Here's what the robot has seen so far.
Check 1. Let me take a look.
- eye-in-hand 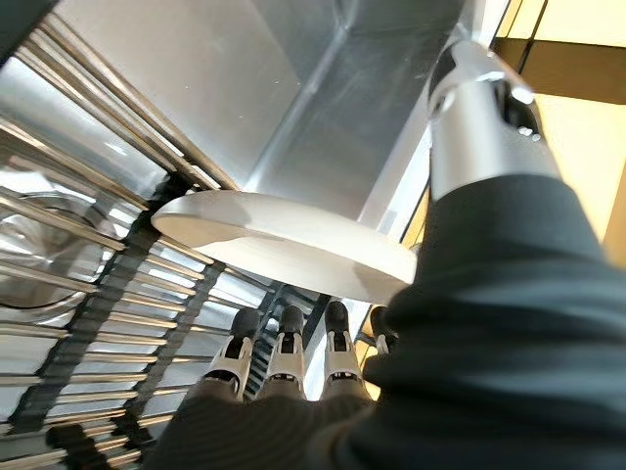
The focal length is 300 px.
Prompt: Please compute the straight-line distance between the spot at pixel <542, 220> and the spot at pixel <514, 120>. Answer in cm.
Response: 2.7cm.

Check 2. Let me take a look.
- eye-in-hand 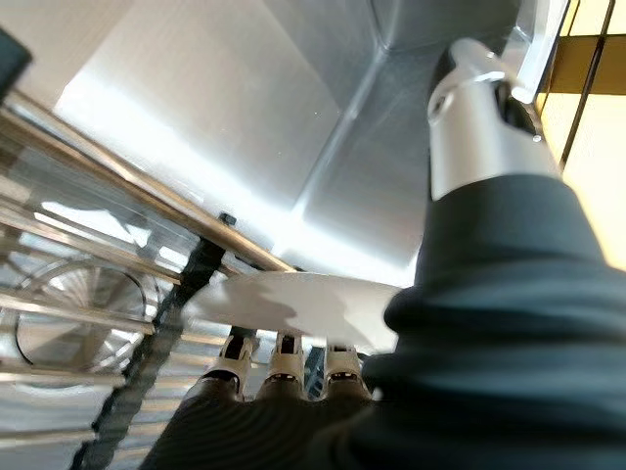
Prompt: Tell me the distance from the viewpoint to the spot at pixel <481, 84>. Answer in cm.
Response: 7.6cm.

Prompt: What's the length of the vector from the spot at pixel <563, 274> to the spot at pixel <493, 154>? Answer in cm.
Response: 3.0cm.

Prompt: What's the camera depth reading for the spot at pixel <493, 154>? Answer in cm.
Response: 6.7cm.

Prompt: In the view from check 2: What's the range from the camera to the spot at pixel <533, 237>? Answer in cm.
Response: 5.6cm.

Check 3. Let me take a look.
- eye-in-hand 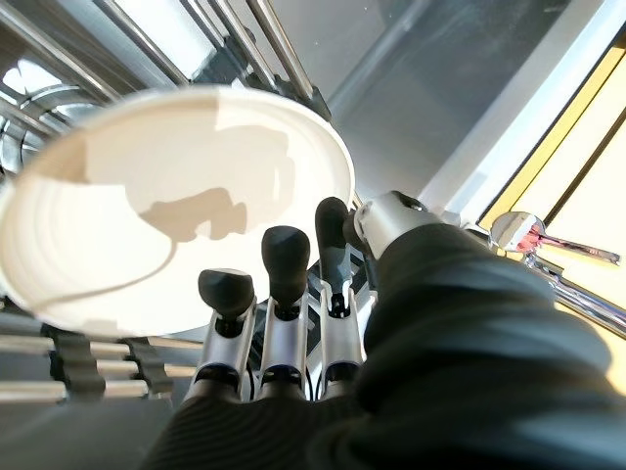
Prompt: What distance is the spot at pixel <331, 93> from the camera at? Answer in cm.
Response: 46.0cm.

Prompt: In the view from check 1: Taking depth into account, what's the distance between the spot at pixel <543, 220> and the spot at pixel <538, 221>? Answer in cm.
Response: 0.1cm.

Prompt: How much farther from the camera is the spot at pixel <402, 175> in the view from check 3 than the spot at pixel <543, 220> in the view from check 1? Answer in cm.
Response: 31.1cm.

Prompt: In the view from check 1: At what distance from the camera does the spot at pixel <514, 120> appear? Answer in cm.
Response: 6.9cm.

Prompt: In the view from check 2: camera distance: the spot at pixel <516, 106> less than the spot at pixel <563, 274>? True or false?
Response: False.

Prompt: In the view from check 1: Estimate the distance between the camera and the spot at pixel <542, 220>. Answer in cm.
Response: 5.6cm.

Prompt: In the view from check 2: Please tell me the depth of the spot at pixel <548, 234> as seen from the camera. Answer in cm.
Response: 5.6cm.

